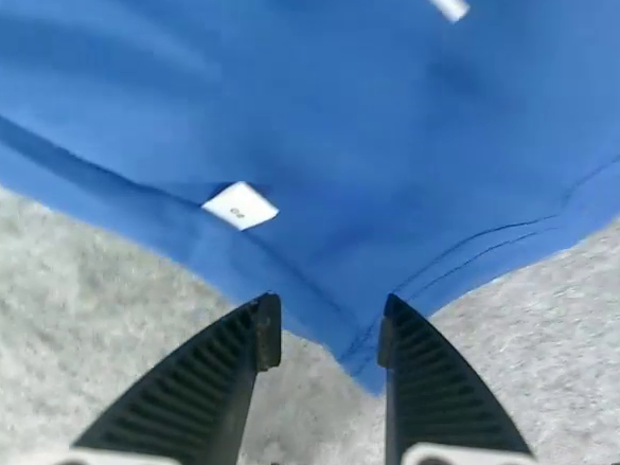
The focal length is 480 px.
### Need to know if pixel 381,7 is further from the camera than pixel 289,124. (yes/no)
no

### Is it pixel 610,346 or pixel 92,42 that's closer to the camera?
Pixel 92,42, it seems.

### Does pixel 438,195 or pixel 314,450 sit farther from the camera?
It would be pixel 314,450.

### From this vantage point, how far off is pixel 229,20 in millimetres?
Maybe 134 mm.

